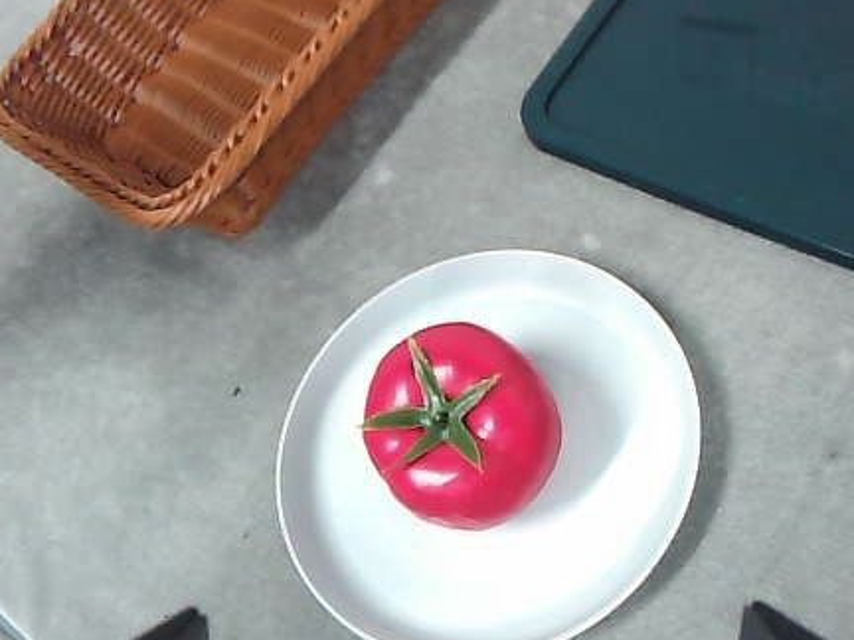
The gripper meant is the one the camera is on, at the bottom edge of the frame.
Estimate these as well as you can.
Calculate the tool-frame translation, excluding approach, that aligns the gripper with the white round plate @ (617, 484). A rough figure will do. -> Right 6 cm / down 8 cm.
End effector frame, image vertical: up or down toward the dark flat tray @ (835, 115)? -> Up.
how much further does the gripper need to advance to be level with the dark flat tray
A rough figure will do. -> 32 cm.
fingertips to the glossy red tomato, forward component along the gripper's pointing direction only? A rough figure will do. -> 20 cm.
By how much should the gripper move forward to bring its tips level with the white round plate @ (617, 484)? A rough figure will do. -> 22 cm.
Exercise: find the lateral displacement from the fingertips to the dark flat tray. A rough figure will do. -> Right 16 cm.
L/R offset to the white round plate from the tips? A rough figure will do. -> Right 6 cm.
